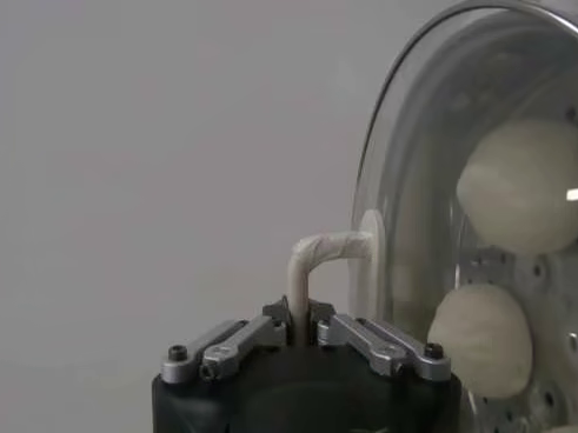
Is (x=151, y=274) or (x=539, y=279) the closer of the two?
(x=539, y=279)

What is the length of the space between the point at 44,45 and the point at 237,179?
31.3cm

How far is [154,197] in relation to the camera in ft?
1.62

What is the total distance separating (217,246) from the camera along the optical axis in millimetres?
496

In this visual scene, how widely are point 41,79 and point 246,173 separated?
0.30 m

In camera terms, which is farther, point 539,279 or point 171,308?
point 171,308

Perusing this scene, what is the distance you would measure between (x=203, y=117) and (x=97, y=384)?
1.199 feet

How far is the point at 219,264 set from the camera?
0.49m

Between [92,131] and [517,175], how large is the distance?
48.3 cm

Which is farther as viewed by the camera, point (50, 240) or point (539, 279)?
point (50, 240)

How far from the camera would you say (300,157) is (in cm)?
51.0

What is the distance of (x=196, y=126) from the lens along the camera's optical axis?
504 mm

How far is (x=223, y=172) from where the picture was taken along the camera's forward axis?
502 mm

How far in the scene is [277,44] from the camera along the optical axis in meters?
0.52

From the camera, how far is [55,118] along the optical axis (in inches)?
19.32

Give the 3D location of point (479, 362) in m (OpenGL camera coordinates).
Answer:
(0.116, -0.090, -0.240)

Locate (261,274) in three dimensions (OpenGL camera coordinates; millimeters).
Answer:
(-35, -75, -497)
